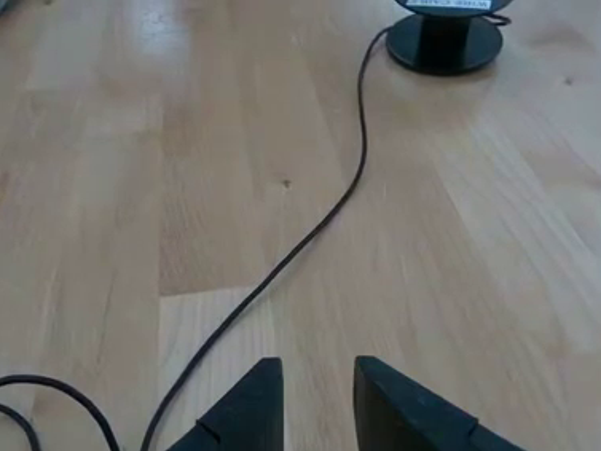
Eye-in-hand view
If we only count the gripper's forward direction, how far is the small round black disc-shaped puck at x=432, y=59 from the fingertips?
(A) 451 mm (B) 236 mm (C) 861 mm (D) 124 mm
(B)
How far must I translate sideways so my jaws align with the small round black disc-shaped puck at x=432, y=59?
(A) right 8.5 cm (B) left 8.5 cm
(A)
